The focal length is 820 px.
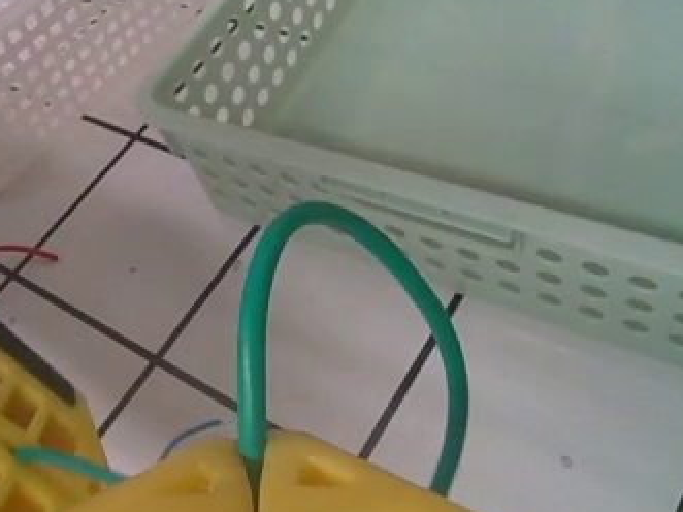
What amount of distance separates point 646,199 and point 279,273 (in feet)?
0.51

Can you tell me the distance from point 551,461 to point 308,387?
93 mm

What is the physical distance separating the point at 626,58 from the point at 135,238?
0.25 m

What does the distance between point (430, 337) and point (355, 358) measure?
0.100ft

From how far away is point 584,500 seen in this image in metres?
0.29

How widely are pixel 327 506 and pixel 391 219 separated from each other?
23.9 centimetres

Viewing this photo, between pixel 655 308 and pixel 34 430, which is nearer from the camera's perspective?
pixel 34 430

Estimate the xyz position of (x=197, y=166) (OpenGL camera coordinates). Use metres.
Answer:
(-0.064, 0.040, -0.353)

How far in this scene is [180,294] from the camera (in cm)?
36.7

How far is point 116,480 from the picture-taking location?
0.19 metres

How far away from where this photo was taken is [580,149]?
372 mm

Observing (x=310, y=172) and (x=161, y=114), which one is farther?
(x=161, y=114)

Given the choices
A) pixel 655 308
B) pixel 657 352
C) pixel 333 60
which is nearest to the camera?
pixel 655 308

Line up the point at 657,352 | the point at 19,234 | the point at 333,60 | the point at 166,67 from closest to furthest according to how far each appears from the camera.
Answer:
the point at 657,352
the point at 166,67
the point at 19,234
the point at 333,60

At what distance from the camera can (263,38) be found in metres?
0.39

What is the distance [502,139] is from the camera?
0.38 meters

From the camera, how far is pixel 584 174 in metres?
0.36

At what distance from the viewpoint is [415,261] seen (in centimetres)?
33.3

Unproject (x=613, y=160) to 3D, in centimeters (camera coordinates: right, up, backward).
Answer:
(11.6, 4.2, -36.6)

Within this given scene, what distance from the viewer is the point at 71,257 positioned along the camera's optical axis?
392mm

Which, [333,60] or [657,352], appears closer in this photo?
[657,352]

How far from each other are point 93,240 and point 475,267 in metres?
0.19

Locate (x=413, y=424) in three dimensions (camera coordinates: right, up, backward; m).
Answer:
(0.026, -0.062, -0.316)
